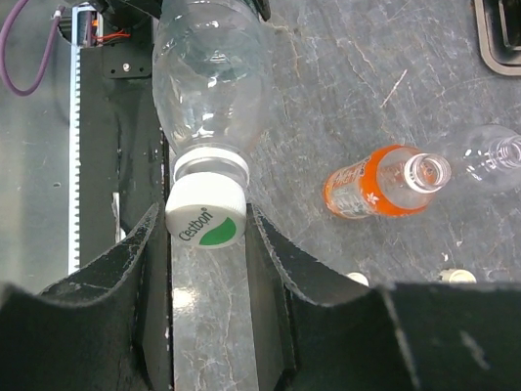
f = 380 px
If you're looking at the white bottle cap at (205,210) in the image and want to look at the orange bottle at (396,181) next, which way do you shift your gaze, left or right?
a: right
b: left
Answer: a: right
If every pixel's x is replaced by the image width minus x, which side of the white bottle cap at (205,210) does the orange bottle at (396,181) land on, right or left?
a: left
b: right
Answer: a: left
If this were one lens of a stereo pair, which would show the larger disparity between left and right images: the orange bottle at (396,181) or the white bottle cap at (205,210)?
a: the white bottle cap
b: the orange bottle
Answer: a: the white bottle cap
